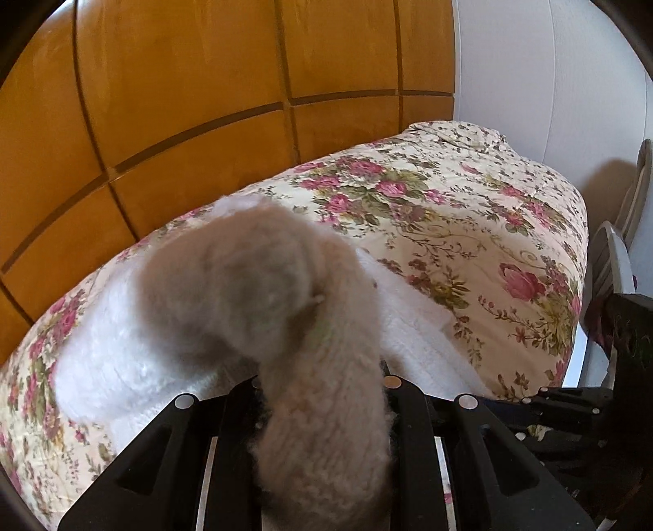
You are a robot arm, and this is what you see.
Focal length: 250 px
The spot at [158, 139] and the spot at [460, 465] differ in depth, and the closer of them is the spot at [460, 465].
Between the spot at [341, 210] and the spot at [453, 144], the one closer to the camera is the spot at [341, 210].
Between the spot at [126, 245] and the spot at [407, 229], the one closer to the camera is the spot at [407, 229].
